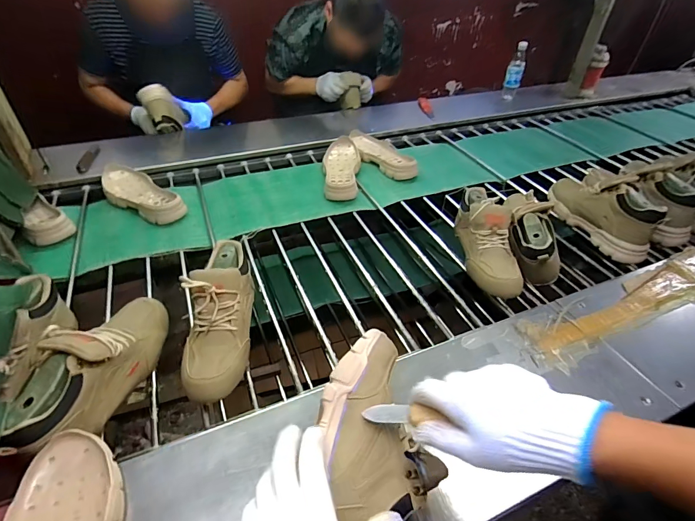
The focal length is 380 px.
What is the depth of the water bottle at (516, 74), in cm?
150.2
